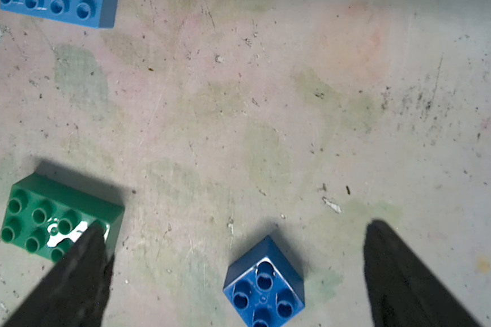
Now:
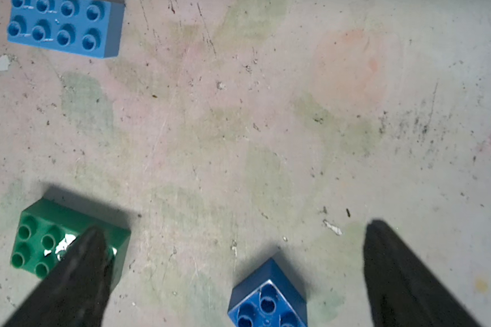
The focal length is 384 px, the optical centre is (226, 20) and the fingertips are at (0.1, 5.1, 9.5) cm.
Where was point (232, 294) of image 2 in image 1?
[228, 271]
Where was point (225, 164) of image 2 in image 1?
[222, 140]
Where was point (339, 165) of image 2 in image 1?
[340, 141]
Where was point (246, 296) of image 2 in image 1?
[242, 273]
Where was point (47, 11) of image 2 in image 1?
out of view
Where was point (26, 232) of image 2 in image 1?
[17, 206]
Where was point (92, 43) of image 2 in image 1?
[87, 12]
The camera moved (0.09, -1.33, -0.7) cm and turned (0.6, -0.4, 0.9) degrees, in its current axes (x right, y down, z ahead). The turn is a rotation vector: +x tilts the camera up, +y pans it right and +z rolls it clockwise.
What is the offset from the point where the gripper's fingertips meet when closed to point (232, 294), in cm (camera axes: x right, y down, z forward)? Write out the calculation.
Match in image 1: (228, 271)
Lens distortion: small, but non-square pixels can throw off triangulation
Depth ≈ 22.5 cm
Right of the camera ≈ 0.3 cm
Down from the camera ≈ 15.0 cm
Offset = (right, down, depth) − fingertips = (0.3, 15.0, 22.5) − (0.1, 5.1, 9.5) = (0.2, 9.9, 13.0) cm
Between the fingers? no
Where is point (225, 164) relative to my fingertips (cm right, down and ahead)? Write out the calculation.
Match in image 1: (222, 140)
Lens distortion: small, but non-square pixels can throw off triangulation
Depth ≈ 23.2 cm
Right of the camera ≈ -0.1 cm
Down from the camera ≈ 8.2 cm
Offset = (right, down, depth) − fingertips = (-0.1, 8.2, 23.2) − (0.1, 5.1, 9.5) = (-0.2, 3.1, 13.7) cm
Between the fingers? no
